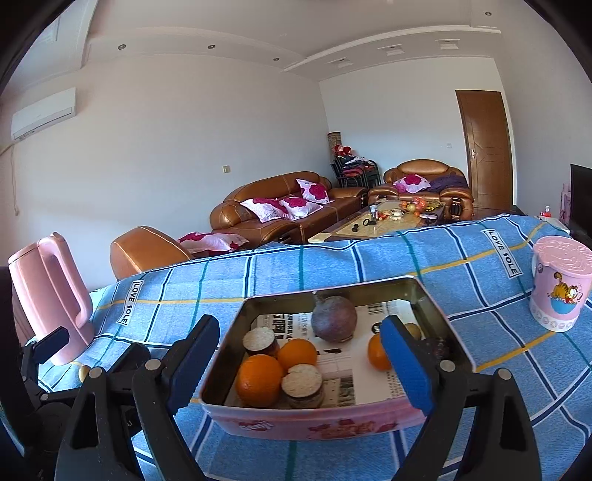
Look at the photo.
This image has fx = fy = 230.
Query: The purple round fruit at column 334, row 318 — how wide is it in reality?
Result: I'd say 4.6cm.
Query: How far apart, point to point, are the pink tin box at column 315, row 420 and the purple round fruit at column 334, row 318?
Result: Roughly 10.6cm in a straight line.
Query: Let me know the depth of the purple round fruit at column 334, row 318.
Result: The depth is 20.9cm.
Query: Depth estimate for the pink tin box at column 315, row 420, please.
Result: 11.5cm from the camera.
